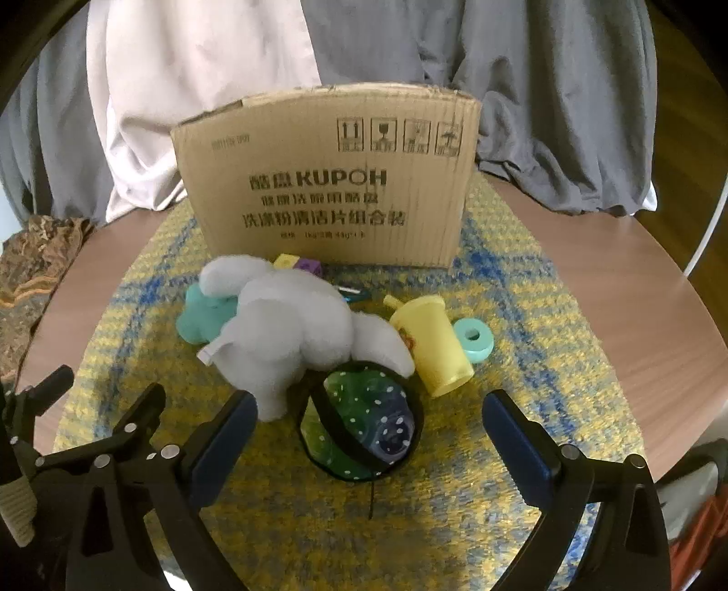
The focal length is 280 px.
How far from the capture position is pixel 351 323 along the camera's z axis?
167 millimetres

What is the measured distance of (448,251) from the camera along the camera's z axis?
0.754ft

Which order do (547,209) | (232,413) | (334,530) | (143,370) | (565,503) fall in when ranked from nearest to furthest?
(565,503) < (232,413) < (334,530) < (143,370) < (547,209)

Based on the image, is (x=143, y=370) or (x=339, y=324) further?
(x=143, y=370)

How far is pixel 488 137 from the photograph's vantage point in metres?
0.414

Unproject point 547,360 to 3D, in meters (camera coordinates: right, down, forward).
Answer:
(0.138, 0.037, 0.181)

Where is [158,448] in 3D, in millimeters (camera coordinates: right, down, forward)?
(-147, 96, 140)

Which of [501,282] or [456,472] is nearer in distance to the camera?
[456,472]

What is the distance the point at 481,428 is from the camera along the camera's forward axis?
0.154m

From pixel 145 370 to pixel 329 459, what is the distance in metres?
0.187

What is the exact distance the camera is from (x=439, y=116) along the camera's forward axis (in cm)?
14.1

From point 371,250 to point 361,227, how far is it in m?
0.024

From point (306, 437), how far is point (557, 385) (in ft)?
0.571

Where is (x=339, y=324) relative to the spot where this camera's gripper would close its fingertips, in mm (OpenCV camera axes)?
(-17, -29, 31)

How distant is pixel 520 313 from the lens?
21.1 centimetres

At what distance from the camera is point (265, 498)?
5.06 inches

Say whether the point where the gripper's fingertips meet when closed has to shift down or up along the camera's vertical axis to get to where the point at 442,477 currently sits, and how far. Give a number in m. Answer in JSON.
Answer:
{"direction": "down", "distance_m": 0.058}

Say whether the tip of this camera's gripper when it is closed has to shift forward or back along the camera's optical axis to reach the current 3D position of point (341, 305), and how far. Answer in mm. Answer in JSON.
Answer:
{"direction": "forward", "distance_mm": 37}

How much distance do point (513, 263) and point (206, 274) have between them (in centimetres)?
27.3

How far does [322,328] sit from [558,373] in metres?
0.175

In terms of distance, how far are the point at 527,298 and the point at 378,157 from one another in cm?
17.3

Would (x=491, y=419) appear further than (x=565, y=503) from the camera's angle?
Yes

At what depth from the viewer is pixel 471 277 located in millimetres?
240

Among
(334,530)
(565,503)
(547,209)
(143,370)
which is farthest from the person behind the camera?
(547,209)

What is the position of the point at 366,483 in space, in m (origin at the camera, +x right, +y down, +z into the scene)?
(0.000, 0.096, 0.136)

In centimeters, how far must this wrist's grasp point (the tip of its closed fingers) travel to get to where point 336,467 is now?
4.0

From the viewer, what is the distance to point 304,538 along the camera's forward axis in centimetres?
11.4
